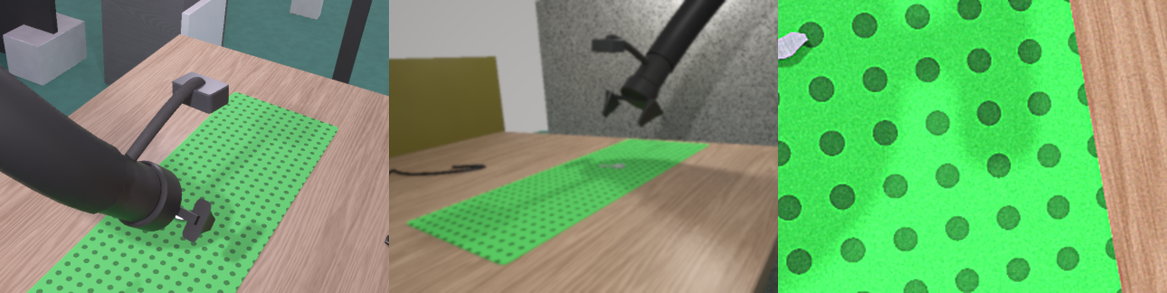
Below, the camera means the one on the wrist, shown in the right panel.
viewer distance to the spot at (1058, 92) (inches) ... 8.9
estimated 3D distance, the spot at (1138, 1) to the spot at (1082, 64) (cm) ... 2.8
